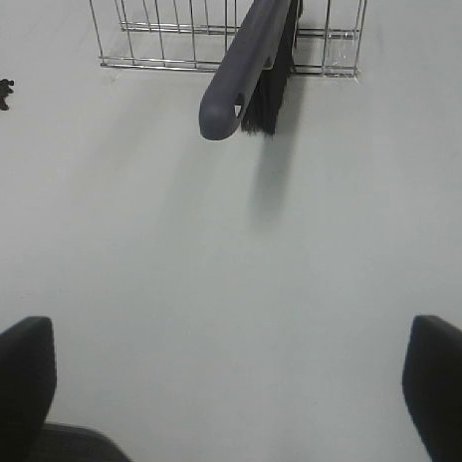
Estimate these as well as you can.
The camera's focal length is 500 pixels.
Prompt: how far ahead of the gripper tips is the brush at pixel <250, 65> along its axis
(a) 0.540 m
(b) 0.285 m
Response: b

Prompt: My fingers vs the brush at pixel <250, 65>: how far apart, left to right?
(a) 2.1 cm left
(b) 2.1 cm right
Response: b

